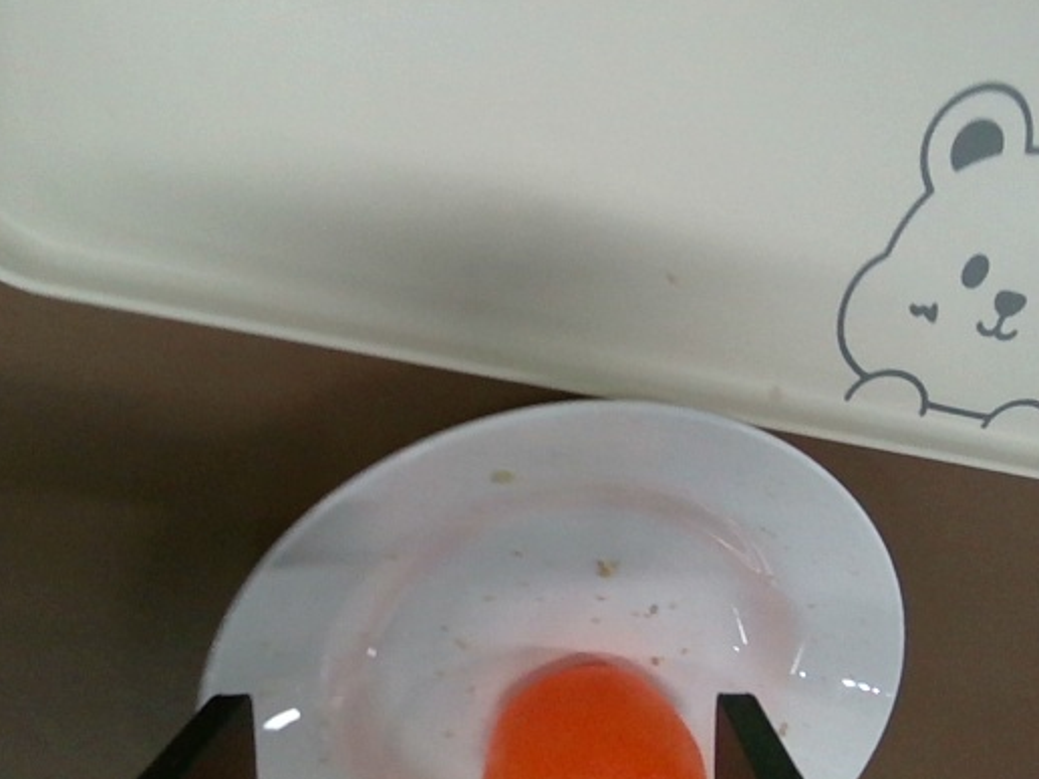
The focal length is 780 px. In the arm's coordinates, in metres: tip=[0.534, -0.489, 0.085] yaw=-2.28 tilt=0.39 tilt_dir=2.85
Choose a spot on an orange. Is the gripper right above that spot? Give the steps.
Orange: at (592, 769)
Spot straight below the gripper: (459, 524)
Error right in the image ≈ 0.031 m
Error up in the image ≈ -0.059 m
Image right, in the arm's axes = (cos(yaw), sin(yaw)) = (cos(-2.28), sin(-2.28)) = (-0.651, -0.759)
Image up, in the arm's axes = (-sin(yaw), cos(yaw)) = (0.759, -0.651)
Move = error right * image right + error up * image up = 0.031 * (-0.651, -0.759) + (-0.059) * (0.759, -0.651) = (-0.065, 0.015) m
New position = tip + move = (0.534, -0.489) + (-0.065, 0.015) = (0.469, -0.474) m
Length of the move = sqrt((-0.065)^2 + 0.015^2) = 0.067 m
Lined up (within 0.02 m)? 0.067 >= 0.02, so no
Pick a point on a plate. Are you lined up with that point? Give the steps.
Plate: at (770, 528)
Spot straight below the gripper: (459, 524)
Error right in the image ≈ 0.094 m
Error up in the image ≈ -0.008 m
Image right, in the arm's axes = (cos(yaw), sin(yaw)) = (cos(-2.28), sin(-2.28)) = (-0.651, -0.759)
Image up, in the arm's axes = (-sin(yaw), cos(yaw)) = (0.759, -0.651)
Move = error right * image right + error up * image up = 0.094 * (-0.651, -0.759) + (-0.008) * (0.759, -0.651) = (-0.067, -0.066) m
New position = tip + move = (0.534, -0.489) + (-0.067, -0.066) = (0.467, -0.555) m
Length of the move = sqrt((-0.067)^2 + (-0.066)^2) = 0.094 m
Lined up (within 0.02 m)? 0.094 >= 0.02, so no
